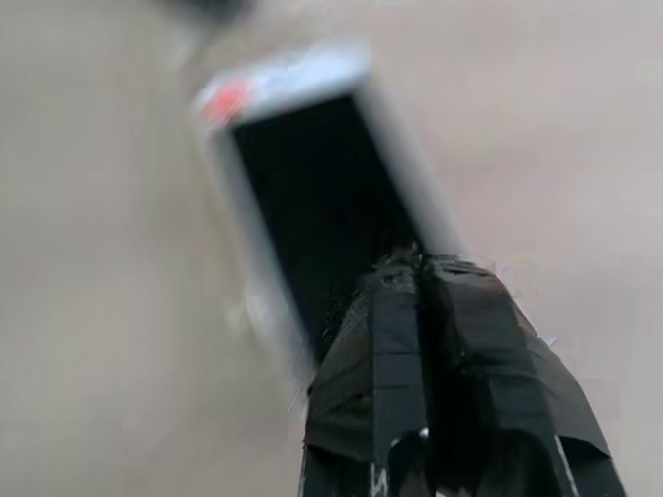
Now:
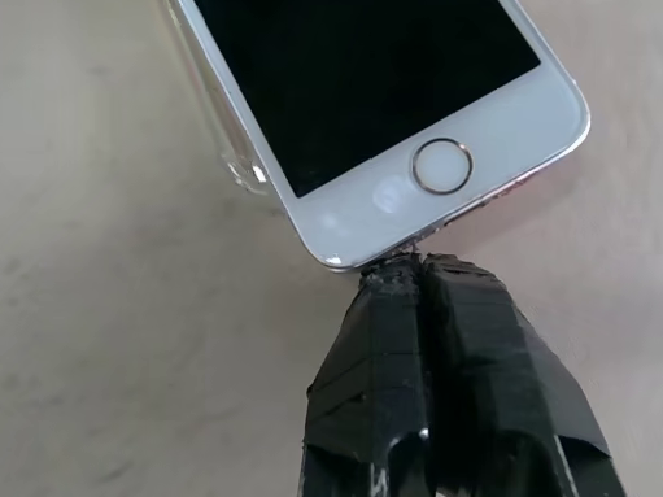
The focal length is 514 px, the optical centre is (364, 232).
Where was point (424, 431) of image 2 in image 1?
on the gripper
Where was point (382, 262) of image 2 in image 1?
on the gripper
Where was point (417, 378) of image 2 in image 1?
on the gripper
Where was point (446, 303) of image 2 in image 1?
on the gripper
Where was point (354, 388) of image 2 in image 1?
on the gripper
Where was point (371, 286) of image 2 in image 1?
on the gripper
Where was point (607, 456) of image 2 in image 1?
on the gripper
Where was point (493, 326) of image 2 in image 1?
on the gripper
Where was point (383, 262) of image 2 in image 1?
on the gripper
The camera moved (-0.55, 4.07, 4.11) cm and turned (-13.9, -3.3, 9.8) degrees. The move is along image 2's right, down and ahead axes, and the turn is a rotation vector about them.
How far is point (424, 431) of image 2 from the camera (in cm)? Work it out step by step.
Match in image 1: it moves with the camera, so can't triangulate
Depth: about 5.6 cm
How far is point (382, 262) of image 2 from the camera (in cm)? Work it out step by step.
Match in image 1: it moves with the camera, so can't triangulate
Depth: about 9.6 cm
